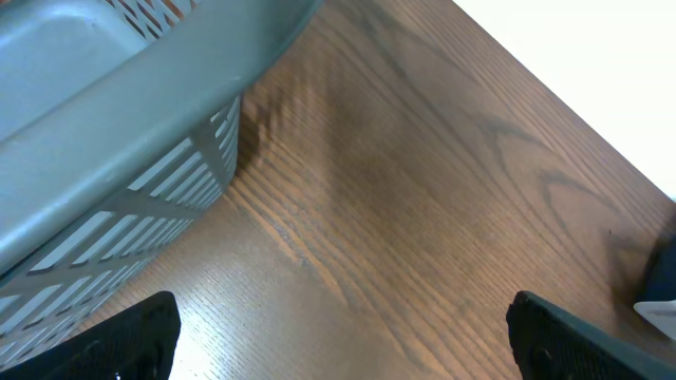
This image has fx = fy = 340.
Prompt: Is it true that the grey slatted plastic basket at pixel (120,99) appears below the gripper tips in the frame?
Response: No.

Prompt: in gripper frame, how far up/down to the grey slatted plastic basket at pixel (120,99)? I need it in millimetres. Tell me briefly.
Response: Move 56 mm up.

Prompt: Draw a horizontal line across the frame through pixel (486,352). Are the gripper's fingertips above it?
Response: Yes.

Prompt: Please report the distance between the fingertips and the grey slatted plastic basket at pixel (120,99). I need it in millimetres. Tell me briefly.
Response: Looks like 77 mm.

